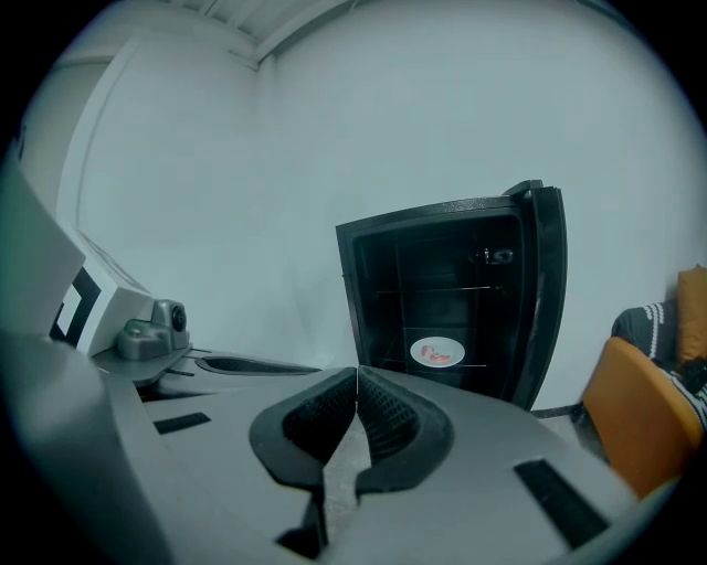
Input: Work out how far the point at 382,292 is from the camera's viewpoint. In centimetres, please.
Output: 47.7 cm or so.
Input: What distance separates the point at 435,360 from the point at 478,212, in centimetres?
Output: My estimate is 37.5 cm.
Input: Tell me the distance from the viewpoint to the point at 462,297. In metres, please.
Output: 0.533 m.
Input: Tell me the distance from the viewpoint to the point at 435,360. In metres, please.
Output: Looks like 0.407 m.
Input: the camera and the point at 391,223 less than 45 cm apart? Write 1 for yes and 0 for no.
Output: 1
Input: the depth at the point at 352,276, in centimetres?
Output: About 35.8 cm.
